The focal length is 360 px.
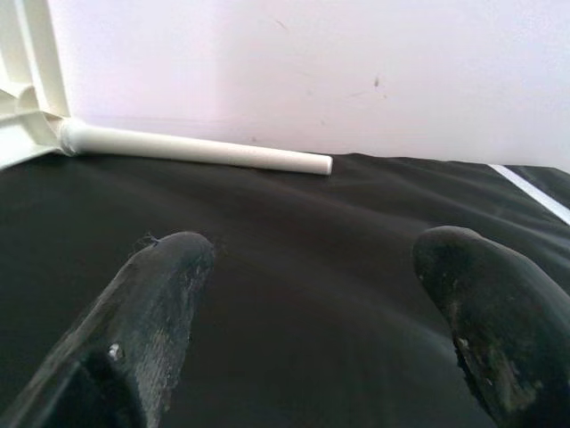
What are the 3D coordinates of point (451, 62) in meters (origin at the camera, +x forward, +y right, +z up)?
(0.560, 0.261, 0.228)

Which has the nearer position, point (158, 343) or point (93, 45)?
point (158, 343)

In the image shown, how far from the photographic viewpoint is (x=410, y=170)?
0.565 metres

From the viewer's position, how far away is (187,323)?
81mm

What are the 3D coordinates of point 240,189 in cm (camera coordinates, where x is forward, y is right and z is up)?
(42.8, -5.3, 2.3)

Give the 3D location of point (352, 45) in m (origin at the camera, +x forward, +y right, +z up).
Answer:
(0.556, 0.104, 0.252)

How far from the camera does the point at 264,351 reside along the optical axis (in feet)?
0.702

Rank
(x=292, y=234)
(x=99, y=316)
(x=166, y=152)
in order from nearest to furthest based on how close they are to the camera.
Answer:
(x=99, y=316) → (x=292, y=234) → (x=166, y=152)

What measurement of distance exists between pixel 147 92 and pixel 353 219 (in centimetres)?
42.9

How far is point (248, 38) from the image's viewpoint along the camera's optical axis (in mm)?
560

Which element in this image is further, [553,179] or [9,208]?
[553,179]

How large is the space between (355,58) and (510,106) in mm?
266

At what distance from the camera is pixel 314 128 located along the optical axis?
0.612 metres

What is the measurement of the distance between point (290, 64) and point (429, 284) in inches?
21.28

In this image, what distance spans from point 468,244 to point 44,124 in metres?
0.540

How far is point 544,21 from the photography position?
532 millimetres

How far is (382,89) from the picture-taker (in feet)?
1.905

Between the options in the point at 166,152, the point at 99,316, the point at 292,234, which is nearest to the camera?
the point at 99,316

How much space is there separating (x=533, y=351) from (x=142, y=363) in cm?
6.6

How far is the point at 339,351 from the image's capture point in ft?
0.720

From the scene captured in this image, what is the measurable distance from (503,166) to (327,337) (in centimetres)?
56.2

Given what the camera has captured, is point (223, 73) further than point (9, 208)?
Yes

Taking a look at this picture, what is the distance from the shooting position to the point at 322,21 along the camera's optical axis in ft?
1.786
